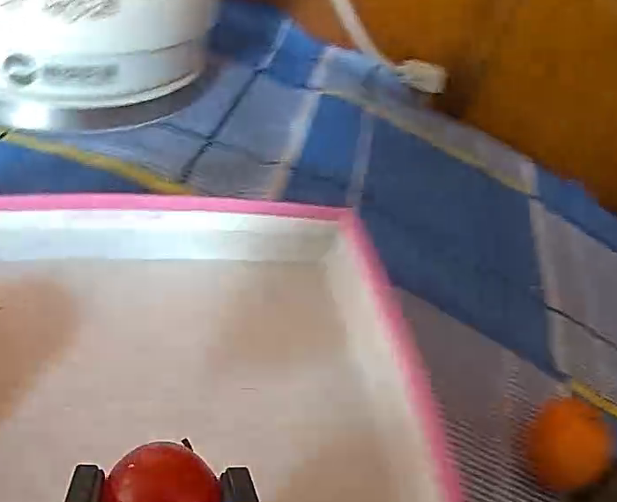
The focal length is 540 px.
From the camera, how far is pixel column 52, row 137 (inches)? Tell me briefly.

Pixel column 52, row 137 appears at a camera distance of 10 in.

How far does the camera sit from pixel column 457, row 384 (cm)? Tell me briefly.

From the lens, pixel column 457, row 384 is about 22 cm away.

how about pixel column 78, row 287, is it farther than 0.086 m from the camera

Yep.

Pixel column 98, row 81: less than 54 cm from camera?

Yep.

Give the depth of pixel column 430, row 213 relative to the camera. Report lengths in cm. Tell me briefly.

Pixel column 430, row 213 has a depth from the camera of 30 cm.

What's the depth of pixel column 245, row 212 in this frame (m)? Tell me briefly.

The distance between the lens and pixel column 245, row 212 is 0.20 m.

